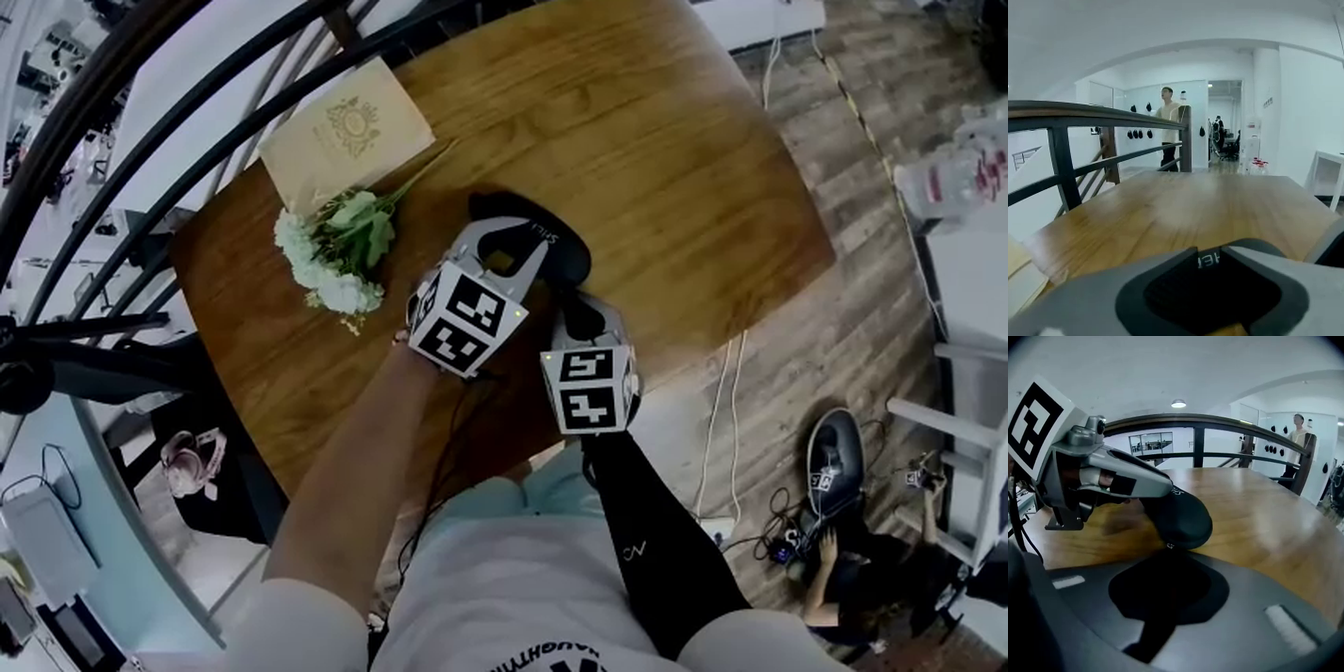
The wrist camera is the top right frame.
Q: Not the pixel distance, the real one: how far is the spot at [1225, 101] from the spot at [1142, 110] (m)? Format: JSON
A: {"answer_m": 2.5}
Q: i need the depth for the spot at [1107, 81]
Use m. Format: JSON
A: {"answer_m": 3.4}
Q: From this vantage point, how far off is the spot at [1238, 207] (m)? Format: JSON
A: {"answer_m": 0.3}
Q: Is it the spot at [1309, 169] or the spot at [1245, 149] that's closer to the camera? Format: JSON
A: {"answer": "spot at [1309, 169]"}
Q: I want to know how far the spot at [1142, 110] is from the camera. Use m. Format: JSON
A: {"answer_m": 4.0}
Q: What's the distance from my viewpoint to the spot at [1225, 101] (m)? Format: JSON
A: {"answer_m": 4.1}
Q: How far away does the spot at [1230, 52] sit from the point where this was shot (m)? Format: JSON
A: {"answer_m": 2.8}
